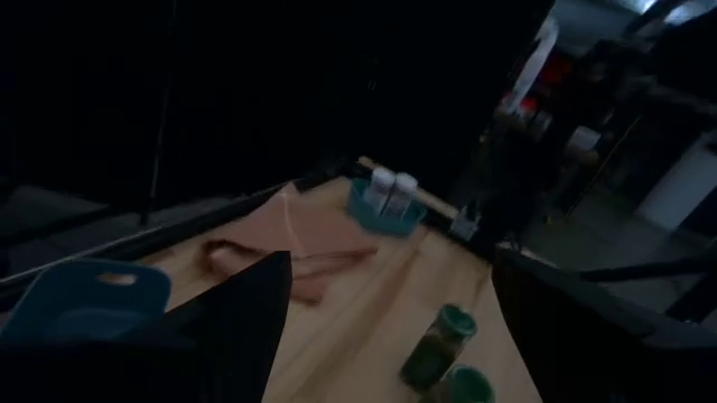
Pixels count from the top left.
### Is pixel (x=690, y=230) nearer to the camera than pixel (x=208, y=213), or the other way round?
pixel (x=208, y=213)

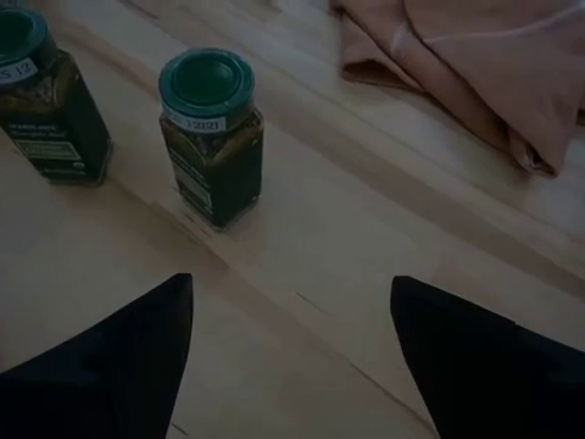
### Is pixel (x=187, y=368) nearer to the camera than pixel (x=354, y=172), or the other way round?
pixel (x=187, y=368)

